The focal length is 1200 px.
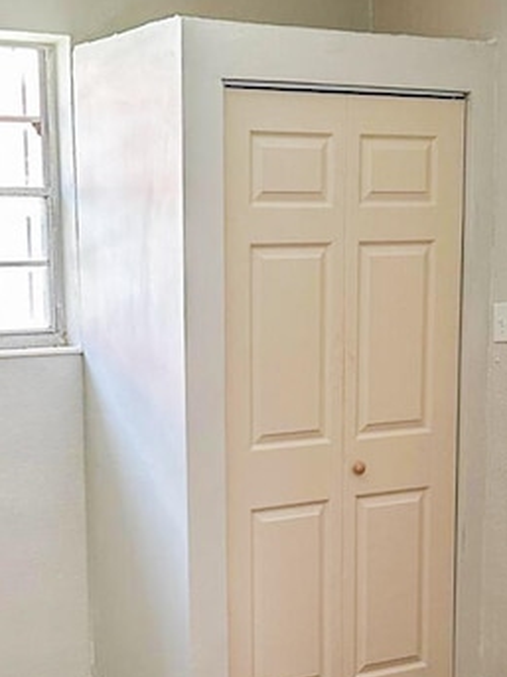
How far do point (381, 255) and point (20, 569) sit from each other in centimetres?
147

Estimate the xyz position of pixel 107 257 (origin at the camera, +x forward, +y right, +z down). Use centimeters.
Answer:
(368, -44, -24)

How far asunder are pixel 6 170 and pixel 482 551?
1.94 metres

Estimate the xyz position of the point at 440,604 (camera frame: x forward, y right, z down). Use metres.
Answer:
(3.89, 0.60, 0.86)

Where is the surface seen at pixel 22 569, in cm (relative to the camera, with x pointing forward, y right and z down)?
(373, -73, 73)

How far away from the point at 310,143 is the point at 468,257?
2.20 ft

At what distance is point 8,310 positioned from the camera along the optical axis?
3813 millimetres

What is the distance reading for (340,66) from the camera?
3.59 m

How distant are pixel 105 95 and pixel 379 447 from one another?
1.33m

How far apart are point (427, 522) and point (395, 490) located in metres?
0.17

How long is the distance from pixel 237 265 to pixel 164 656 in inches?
45.3

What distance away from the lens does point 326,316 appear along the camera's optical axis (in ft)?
11.8

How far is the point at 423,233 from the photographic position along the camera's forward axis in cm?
380

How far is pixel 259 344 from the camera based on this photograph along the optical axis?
348 cm

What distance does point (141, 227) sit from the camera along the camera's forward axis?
3486 mm

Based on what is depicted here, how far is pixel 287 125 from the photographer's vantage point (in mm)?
3512

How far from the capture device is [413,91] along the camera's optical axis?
148 inches

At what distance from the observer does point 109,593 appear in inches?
148
